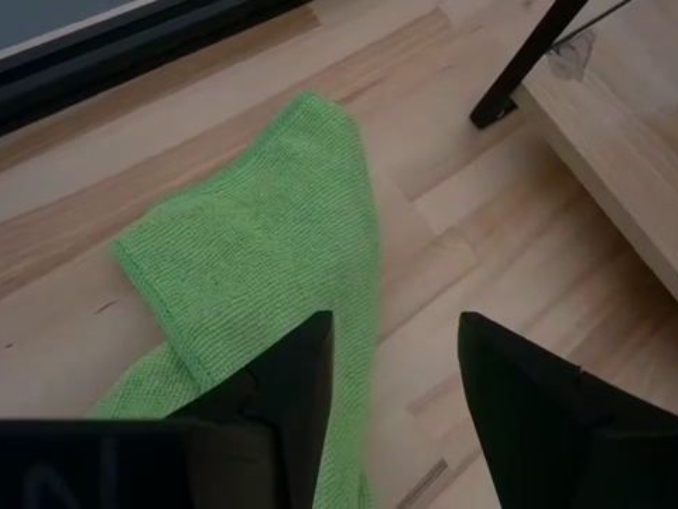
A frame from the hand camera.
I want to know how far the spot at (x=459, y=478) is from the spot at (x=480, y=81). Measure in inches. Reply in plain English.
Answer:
Estimated: 8.8in.
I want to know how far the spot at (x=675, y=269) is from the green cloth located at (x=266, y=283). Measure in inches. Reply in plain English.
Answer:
Estimated: 7.7in.
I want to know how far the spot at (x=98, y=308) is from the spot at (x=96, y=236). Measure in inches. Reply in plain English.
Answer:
Estimated: 1.3in.
